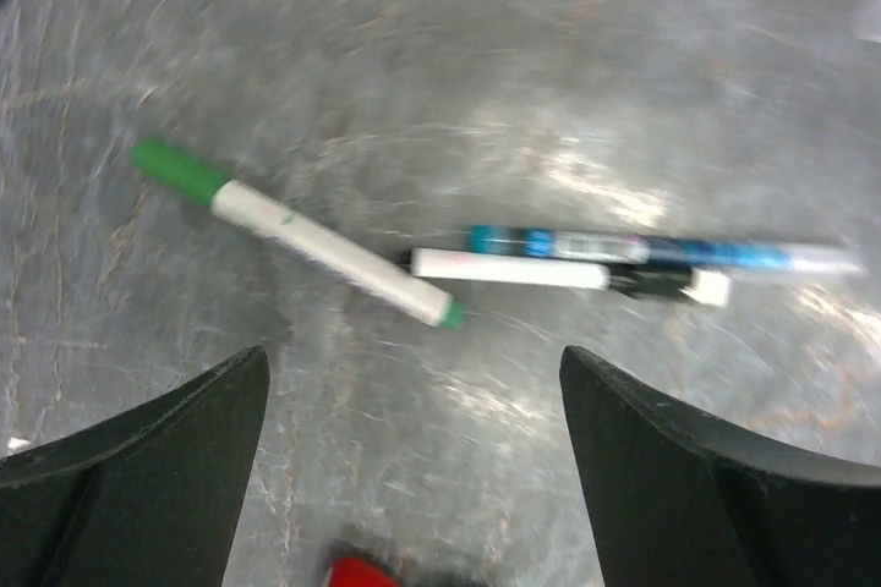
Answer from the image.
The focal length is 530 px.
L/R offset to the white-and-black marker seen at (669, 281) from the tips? 0.091 m to the right.
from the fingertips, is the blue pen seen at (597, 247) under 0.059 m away no
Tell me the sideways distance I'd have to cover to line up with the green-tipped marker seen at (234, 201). Something like 0.060 m to the left.
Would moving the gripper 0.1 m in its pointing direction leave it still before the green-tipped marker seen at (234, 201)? no
